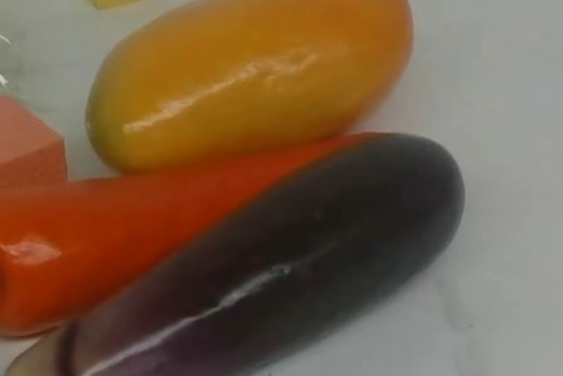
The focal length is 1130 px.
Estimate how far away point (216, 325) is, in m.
0.29
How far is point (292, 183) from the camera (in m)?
0.32
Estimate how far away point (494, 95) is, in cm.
41.1
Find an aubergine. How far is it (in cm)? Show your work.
Pixel: (347, 227)
Edges: (167, 257), (240, 375)
Size in the image = √((240 − 167)² + (375 − 257)²) = 139 px
Real size ≈ 3.6 cm
Depth = focal length × real size ÷ size in the image = 1130 × 3.6 ÷ 139 = 29.3 cm
